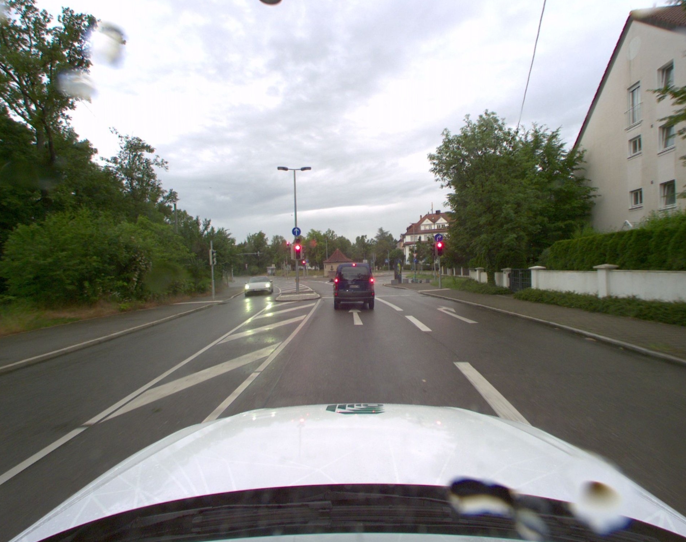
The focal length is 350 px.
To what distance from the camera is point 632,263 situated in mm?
10358

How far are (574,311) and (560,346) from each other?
16.1ft

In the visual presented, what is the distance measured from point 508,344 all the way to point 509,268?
1174 cm

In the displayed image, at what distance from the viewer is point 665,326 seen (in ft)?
25.7

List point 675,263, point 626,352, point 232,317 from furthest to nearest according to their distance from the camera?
point 232,317, point 675,263, point 626,352

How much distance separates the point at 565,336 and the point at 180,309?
51.1 feet

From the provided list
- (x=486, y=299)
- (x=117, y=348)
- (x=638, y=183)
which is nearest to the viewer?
(x=117, y=348)

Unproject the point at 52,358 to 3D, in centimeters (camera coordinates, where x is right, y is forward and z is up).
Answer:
(-611, 751, -183)

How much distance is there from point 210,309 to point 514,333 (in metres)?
13.2

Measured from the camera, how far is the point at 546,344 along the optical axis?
6832 mm

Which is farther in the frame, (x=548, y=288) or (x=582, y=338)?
(x=548, y=288)

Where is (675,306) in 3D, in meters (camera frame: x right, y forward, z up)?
(7.76, 7.99, -0.81)

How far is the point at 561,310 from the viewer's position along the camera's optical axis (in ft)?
35.6

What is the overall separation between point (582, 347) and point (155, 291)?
20455 mm

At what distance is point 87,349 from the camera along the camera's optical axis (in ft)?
27.6

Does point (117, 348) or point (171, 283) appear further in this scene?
point (171, 283)

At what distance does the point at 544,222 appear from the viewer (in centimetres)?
2066

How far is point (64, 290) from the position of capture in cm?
1643

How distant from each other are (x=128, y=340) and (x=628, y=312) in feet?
43.9

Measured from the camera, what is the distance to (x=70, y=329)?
37.8 feet

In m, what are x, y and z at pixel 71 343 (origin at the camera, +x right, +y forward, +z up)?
(-6.61, 8.67, -1.75)

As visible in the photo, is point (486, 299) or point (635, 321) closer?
point (635, 321)

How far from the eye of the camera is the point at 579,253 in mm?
12843
